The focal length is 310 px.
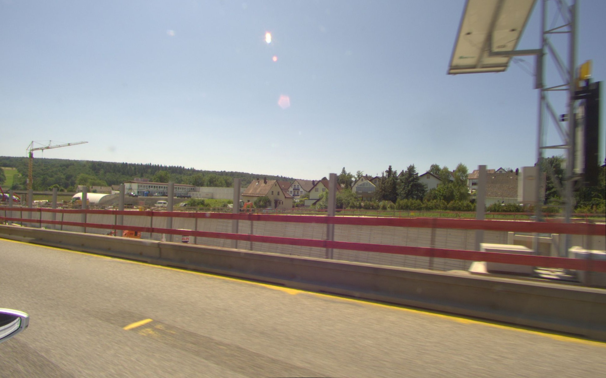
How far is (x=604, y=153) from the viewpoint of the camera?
452cm

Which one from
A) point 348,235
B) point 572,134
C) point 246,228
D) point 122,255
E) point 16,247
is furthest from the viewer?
point 246,228

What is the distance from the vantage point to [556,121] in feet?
17.9

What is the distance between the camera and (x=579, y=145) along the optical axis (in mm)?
5673

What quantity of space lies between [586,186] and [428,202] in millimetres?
62848

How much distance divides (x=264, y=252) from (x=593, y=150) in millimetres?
37284

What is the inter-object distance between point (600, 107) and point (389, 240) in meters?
28.2

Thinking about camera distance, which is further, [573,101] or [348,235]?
[348,235]

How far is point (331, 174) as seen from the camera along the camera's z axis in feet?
38.9

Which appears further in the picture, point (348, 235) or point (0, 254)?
point (348, 235)

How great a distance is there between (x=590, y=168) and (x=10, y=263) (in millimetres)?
11673

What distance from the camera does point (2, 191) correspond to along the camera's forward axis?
36.1ft

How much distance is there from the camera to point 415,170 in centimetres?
7177

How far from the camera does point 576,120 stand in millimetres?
5166

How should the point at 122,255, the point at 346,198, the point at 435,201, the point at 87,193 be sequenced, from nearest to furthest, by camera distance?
the point at 122,255 → the point at 87,193 → the point at 435,201 → the point at 346,198

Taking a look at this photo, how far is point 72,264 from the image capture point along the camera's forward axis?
23.7 ft

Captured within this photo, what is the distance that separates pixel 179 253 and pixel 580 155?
8218mm

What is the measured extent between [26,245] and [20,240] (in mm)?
1932

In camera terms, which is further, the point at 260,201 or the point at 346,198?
the point at 260,201

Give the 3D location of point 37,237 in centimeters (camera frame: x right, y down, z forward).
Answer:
(-950, 148, 1105)

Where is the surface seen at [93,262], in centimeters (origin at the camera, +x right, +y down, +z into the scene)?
(-507, 157, 748)

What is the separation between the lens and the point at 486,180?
29.9ft

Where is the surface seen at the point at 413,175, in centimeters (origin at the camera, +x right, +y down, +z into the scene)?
(2505, -417, 7067)
